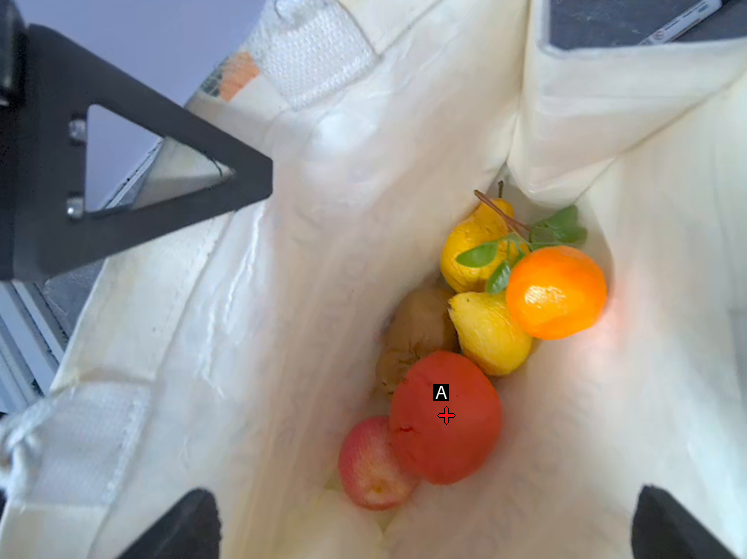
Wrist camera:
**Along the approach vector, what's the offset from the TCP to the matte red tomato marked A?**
6.7in

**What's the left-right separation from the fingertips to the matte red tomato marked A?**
right by 0.7in

